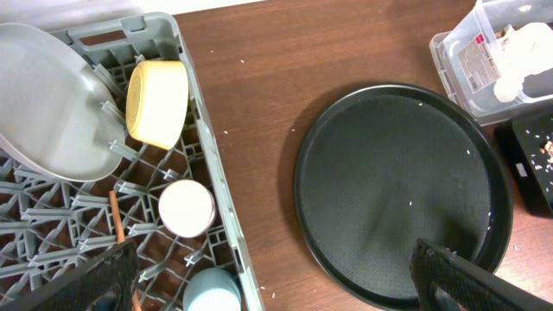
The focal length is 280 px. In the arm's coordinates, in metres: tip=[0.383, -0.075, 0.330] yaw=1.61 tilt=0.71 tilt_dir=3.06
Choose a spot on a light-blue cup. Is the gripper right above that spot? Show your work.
Light-blue cup: pixel (212, 292)
Where the gripper would land: (253, 234)
Error right in the picture: about -0.045 m
Error up in the picture: about -0.058 m
Picture right, in the arm's axes = (cos(yaw), sin(yaw)) = (cos(1.61), sin(1.61)) = (-0.039, 0.999)
Picture up, in the arm's axes = (-sin(yaw), cos(yaw)) = (-0.999, -0.039)
Move = error right * picture right + error up * picture up = -0.045 * (-0.039, 0.999) + (-0.058) * (-0.999, -0.039) = (0.060, -0.043) m
Goal = tip + move = (0.383, -0.075) + (0.060, -0.043) = (0.443, -0.118) m
Distance to move = sqrt(0.060^2 + (-0.043)^2) = 0.074 m
Lined up (within 0.02 m)? 0.074 >= 0.02, so no
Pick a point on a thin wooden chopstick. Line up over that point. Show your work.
Thin wooden chopstick: pixel (119, 232)
Where the gripper would land: (253, 234)
Error right in the picture: about -0.183 m
Error up in the picture: about 0.001 m
Picture right, in the arm's axes = (cos(yaw), sin(yaw)) = (cos(1.61), sin(1.61)) = (-0.039, 0.999)
Picture up, in the arm's axes = (-sin(yaw), cos(yaw)) = (-0.999, -0.039)
Move = error right * picture right + error up * picture up = -0.183 * (-0.039, 0.999) + 0.001 * (-0.999, -0.039) = (0.006, -0.183) m
Goal = tip + move = (0.383, -0.075) + (0.006, -0.183) = (0.389, -0.258) m
Distance to move = sqrt(0.006^2 + (-0.183)^2) = 0.183 m
Lined up already (within 0.02 m)? 0.183 >= 0.02, so no
